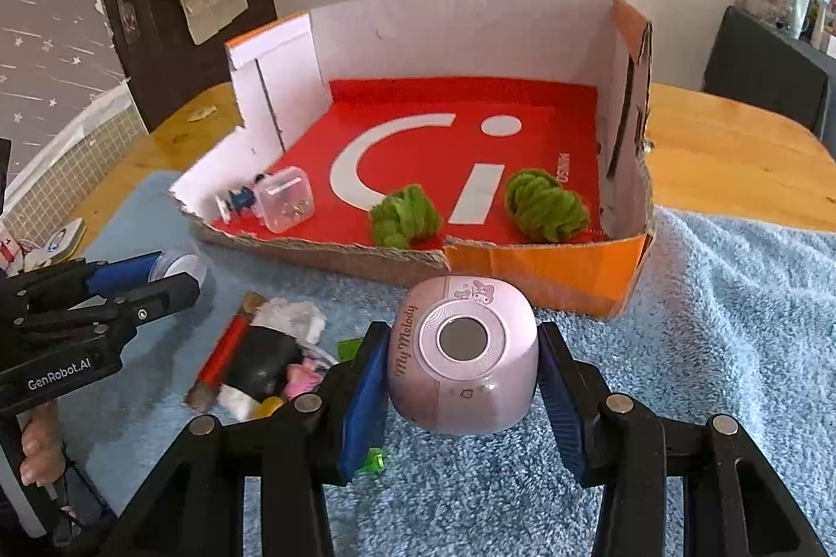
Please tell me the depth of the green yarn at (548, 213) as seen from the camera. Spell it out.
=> One hundred sixty-eight millimetres.
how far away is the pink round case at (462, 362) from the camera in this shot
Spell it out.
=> Ninety-six millimetres.
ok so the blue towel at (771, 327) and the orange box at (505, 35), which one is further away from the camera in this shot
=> The orange box.
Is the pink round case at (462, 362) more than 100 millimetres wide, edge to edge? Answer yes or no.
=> No.
